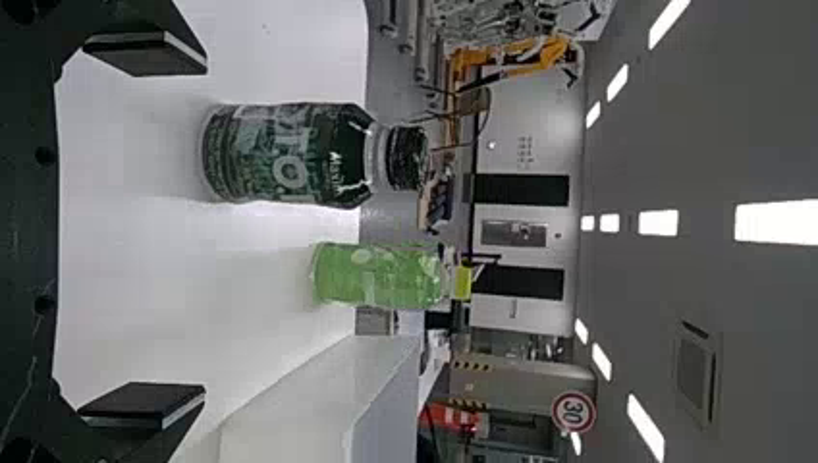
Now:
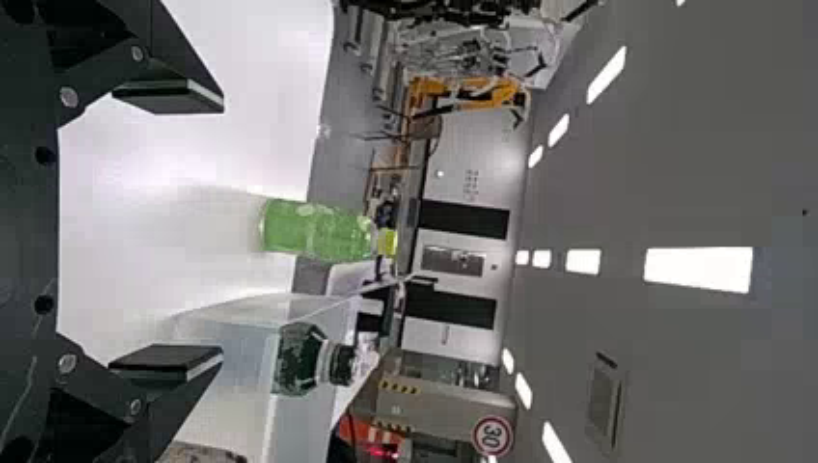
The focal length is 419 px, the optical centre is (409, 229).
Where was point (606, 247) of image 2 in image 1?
[683, 207]
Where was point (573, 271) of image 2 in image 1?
[648, 234]
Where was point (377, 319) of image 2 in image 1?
[446, 316]
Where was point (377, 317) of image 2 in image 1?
[446, 314]
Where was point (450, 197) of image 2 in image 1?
[504, 168]
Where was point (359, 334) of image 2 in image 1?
[429, 333]
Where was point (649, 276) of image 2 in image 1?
[740, 235]
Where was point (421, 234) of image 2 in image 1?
[478, 209]
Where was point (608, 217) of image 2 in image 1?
[684, 172]
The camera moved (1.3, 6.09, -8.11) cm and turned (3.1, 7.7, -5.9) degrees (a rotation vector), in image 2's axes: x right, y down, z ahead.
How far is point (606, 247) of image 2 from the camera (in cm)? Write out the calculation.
Match in image 1: (683, 207)
Lens distortion: small
With the camera's turn undone = (683, 207) rotated by (-3.1, -7.7, 5.9) degrees = (608, 254)
Shift in y = 254 − 247 = 7 px, too small to triangulate
Estimated depth ≈ 459.1 cm
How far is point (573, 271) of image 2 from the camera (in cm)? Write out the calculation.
Match in image 1: (648, 234)
Lens distortion: small
With the camera's turn undone = (648, 234) rotated by (-3.1, -7.7, 5.9) degrees = (576, 276)
Shift in y = 276 − 271 = 5 px, too small to triangulate
Estimated depth ≈ 560.6 cm
